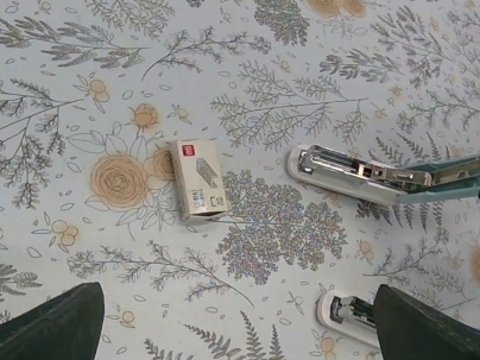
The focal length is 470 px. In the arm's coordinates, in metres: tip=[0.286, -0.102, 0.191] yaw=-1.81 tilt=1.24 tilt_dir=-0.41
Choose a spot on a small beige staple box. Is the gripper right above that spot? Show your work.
Small beige staple box: pixel (199, 175)
Spot straight below the gripper: (118, 343)
Offset right in the picture ≈ 0.040 m
Offset up in the picture ≈ 0.116 m
Picture right, in the arm's axes = (cos(yaw), sin(yaw)) = (cos(-1.81), sin(-1.81)) = (-0.237, -0.972)
Picture up, in the arm's axes = (-sin(yaw), cos(yaw)) = (0.972, -0.237)
Move = offset right × picture right + offset up × picture up = 0.040 × (-0.237, -0.972) + 0.116 × (0.972, -0.237) = (0.103, -0.066) m
New position = tip + move = (0.286, -0.102) + (0.103, -0.066) = (0.389, -0.168) m
Length of the move = √(0.103² + (-0.066)²) = 0.122 m
Lined up (within 0.02 m)? 0.122 ≥ 0.02, so no
